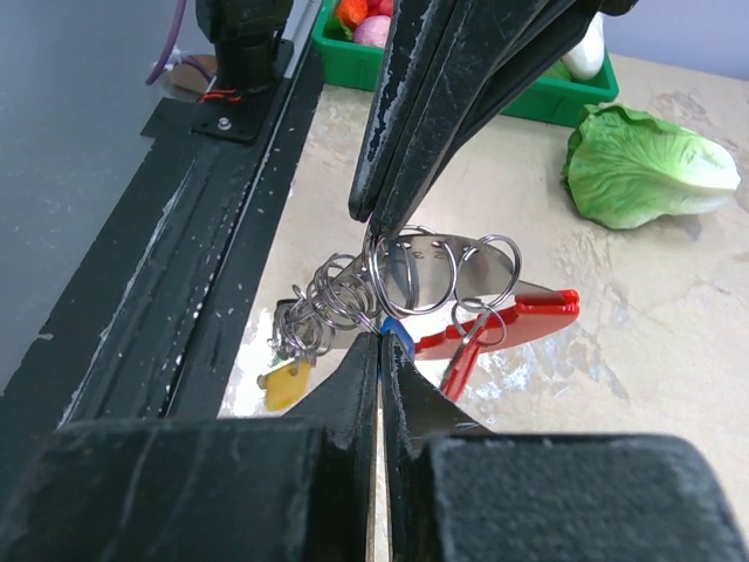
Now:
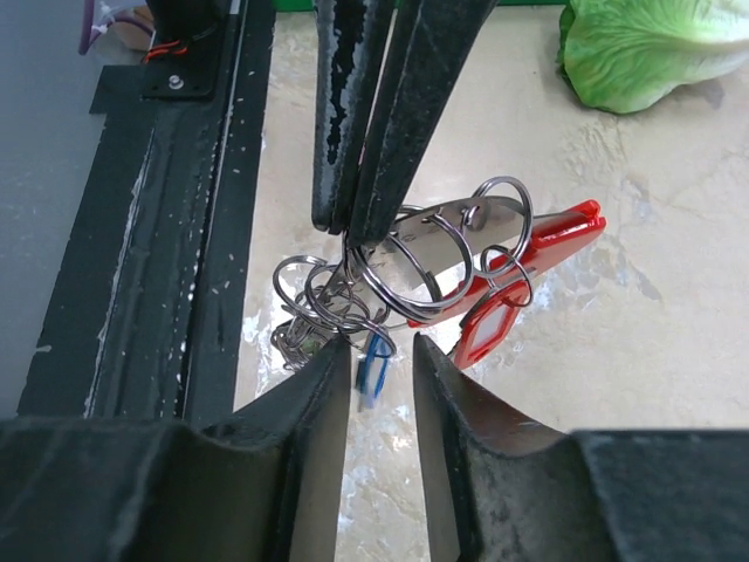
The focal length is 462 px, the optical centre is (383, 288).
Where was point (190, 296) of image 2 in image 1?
[195, 314]
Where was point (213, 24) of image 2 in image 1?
[268, 82]
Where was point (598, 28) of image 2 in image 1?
[600, 154]
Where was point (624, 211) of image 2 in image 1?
[604, 313]
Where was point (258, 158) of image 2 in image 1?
[283, 203]
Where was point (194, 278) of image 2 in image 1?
[203, 298]
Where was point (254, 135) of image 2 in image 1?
[283, 182]
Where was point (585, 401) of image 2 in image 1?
hidden
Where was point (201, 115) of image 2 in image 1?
[240, 156]
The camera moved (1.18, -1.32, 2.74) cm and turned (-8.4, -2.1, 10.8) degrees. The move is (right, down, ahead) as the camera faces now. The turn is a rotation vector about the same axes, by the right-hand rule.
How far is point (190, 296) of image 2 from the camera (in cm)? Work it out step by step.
In image 1: (195, 314)
Lens distortion: small
With the camera's turn undone = (195, 314) rotated by (8.4, 2.1, -10.8) degrees = (217, 279)
Parallax in x = 217 - 190 = 27 px
Pixels from centre = 217 - 383 = -166 px
Depth = (focal length * move right - pixels from centre * move ahead) / parallax = (462 * 1.18 - (-166) * 2.74) / 27 = (545.16 - (-454.84)) / 27 = 1000 / 27 = 37.0 cm
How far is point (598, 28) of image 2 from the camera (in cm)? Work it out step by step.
In image 1: (600, 154)
Lens distortion: small
With the camera's turn undone = (600, 154) rotated by (8.4, 2.1, -10.8) degrees = (597, 30)
Parallax in y = 30 - 28 = 2 px, too small to triangulate
Estimated depth: about 40.7 cm
